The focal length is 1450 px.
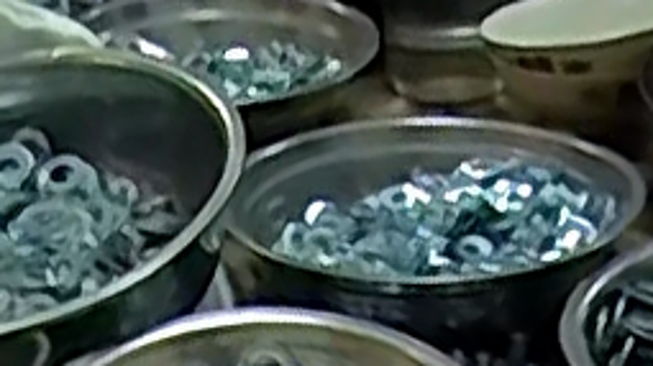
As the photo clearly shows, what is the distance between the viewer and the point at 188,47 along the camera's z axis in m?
1.009

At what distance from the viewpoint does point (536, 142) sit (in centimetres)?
85.8

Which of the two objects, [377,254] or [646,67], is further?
[646,67]

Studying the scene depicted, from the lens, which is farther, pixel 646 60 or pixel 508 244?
pixel 646 60

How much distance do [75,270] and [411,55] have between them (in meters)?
0.499

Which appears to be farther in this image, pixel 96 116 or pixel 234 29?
pixel 234 29

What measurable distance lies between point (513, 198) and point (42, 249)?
0.287 metres

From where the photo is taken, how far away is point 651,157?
0.964 m

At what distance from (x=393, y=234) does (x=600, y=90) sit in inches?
7.72

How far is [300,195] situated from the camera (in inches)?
33.29

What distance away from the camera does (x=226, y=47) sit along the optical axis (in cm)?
103.0

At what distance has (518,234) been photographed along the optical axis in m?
0.804

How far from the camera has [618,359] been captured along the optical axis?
0.669m

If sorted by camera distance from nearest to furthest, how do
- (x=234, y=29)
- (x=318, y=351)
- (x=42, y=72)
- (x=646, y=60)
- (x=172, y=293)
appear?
(x=318, y=351), (x=172, y=293), (x=42, y=72), (x=646, y=60), (x=234, y=29)

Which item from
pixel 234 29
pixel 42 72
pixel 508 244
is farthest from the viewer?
pixel 234 29

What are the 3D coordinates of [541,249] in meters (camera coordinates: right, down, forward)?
(0.113, 0.035, 0.762)

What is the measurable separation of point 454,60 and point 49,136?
40.6 centimetres

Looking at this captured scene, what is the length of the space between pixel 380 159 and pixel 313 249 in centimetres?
9.5

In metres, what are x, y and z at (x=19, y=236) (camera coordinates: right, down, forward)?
(-0.142, 0.025, 0.662)

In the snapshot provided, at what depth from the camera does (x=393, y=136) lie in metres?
0.880

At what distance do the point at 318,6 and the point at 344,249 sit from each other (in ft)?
0.894

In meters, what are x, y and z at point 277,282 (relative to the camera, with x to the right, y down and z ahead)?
(-0.025, 0.051, 0.733)

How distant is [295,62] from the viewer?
101.2 cm
